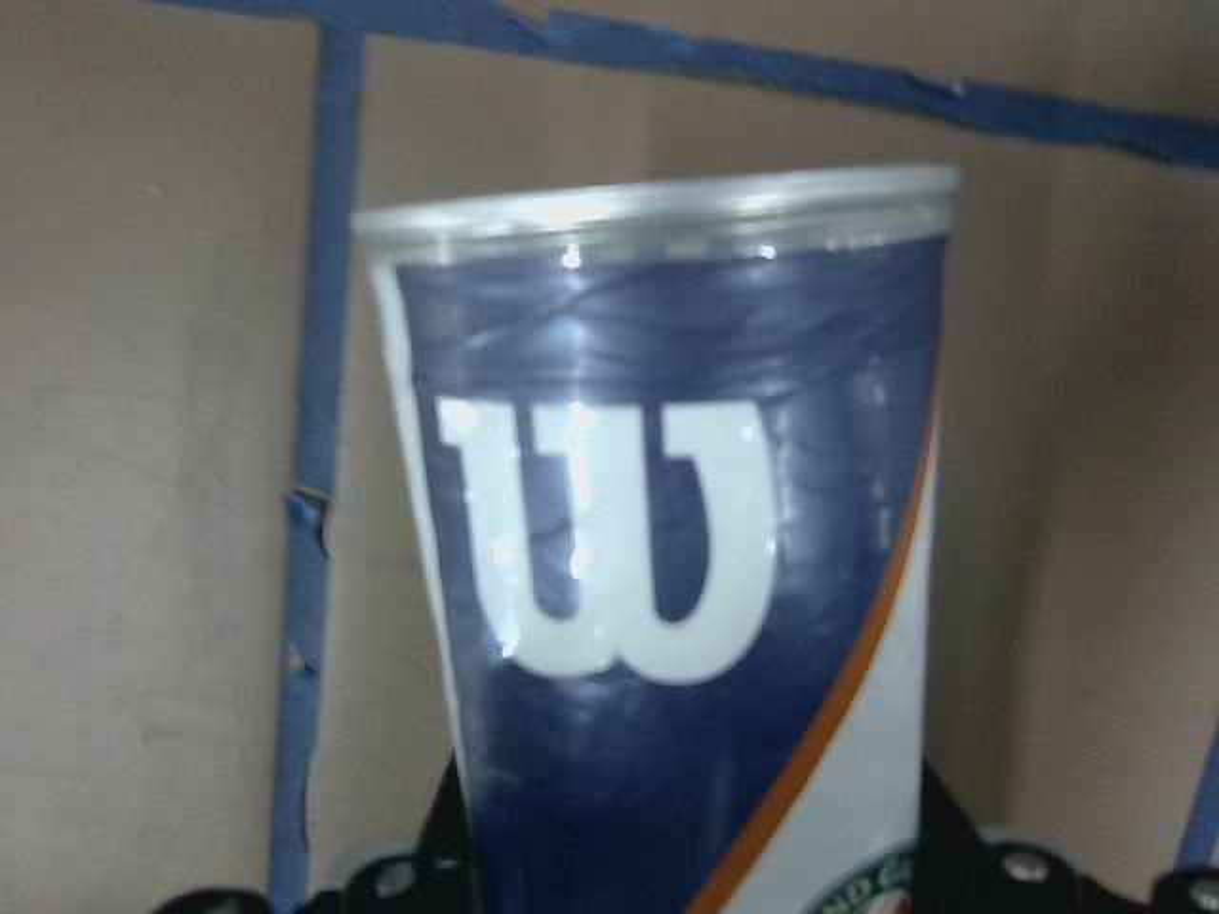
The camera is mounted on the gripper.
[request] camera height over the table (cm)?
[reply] 19.9 cm
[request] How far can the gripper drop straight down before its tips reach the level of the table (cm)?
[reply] 5.6 cm
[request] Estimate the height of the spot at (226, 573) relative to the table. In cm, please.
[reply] 0.0 cm
